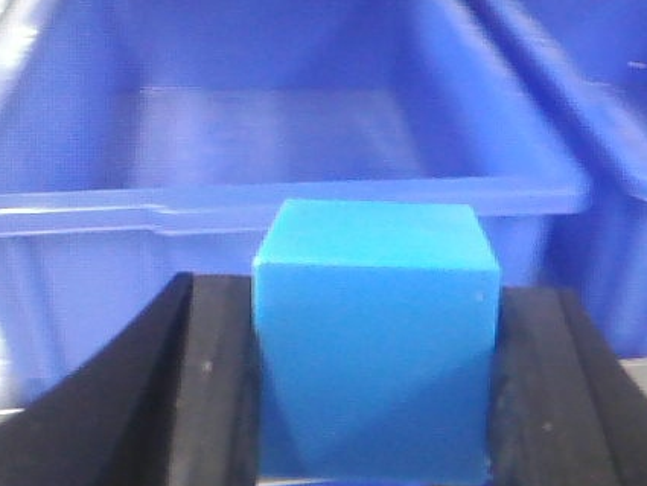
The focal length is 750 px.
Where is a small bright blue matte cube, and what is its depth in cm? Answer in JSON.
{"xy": [376, 294], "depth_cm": 10.2}
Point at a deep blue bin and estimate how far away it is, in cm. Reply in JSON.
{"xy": [204, 81], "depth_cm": 81.4}
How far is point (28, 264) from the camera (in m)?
0.39
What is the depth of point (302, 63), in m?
0.82
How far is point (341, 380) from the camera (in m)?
0.11
